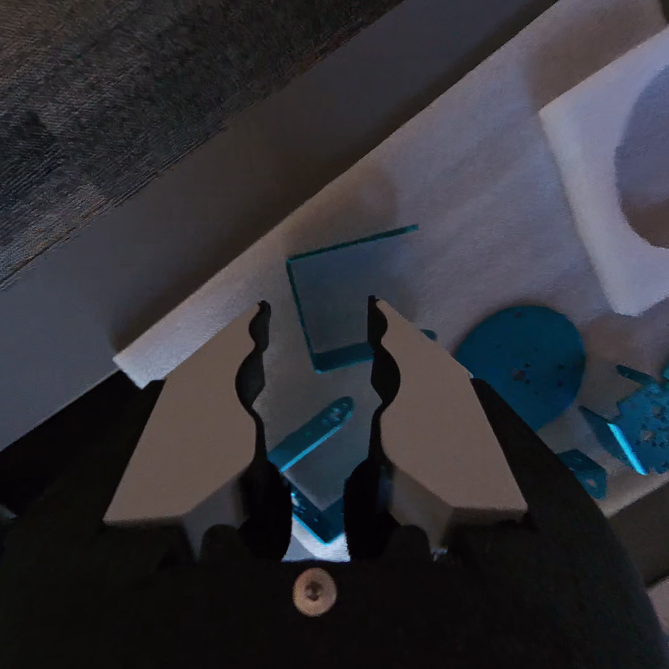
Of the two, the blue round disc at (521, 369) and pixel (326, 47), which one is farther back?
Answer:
pixel (326, 47)
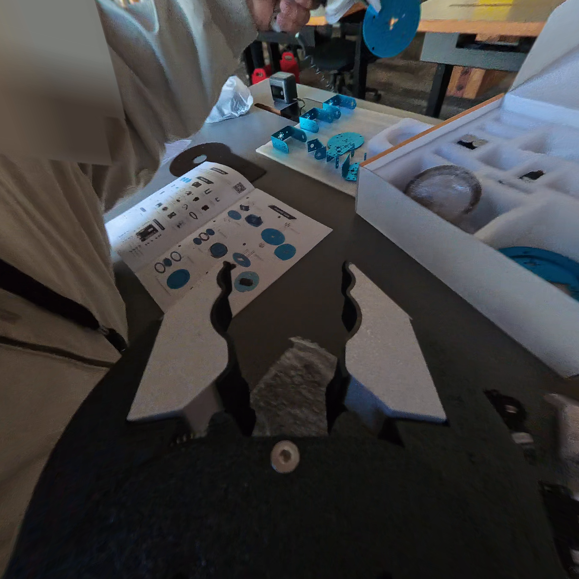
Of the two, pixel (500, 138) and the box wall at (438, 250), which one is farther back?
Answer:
pixel (500, 138)
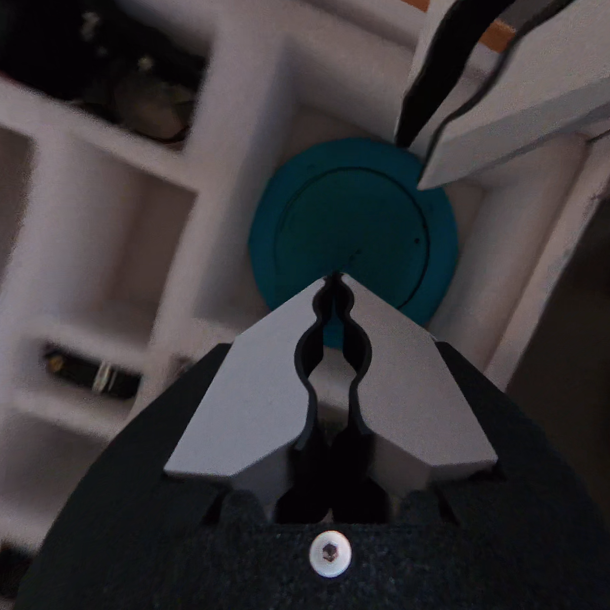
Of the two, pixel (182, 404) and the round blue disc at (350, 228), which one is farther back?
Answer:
the round blue disc at (350, 228)
